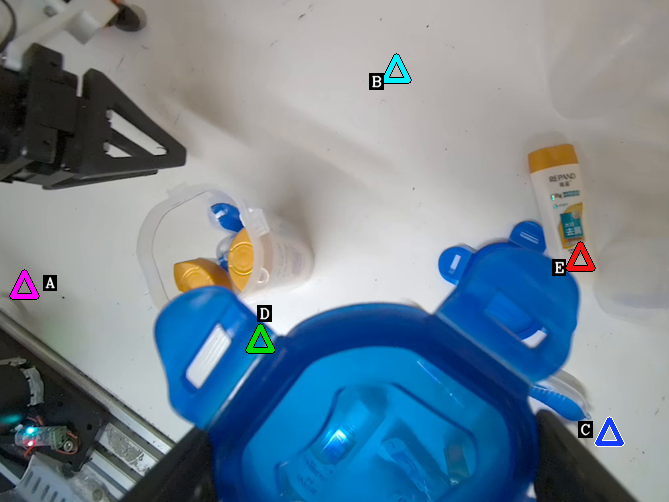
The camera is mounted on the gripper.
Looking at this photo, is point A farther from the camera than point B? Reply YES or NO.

YES.

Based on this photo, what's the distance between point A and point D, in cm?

46.1

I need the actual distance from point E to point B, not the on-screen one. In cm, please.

24.7

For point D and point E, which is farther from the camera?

point E

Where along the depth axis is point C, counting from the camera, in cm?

28.2

